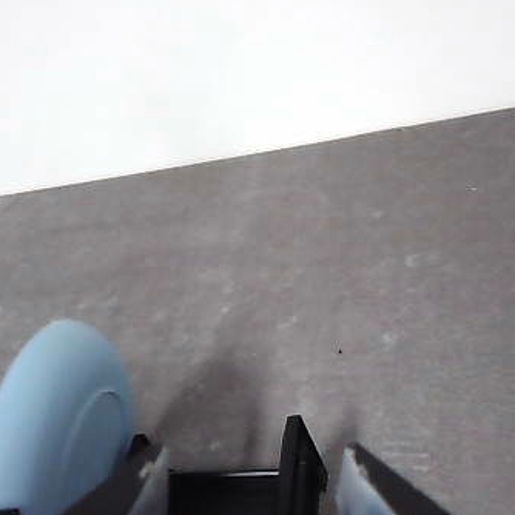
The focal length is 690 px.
sideways offset the blue plate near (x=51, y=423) vs gripper
Answer in a sentence.
I'd say 10.2 cm left.

Question for the scene: gripper goes 8 cm ahead in its facing direction — is the blue plate still beyond it?
Yes.

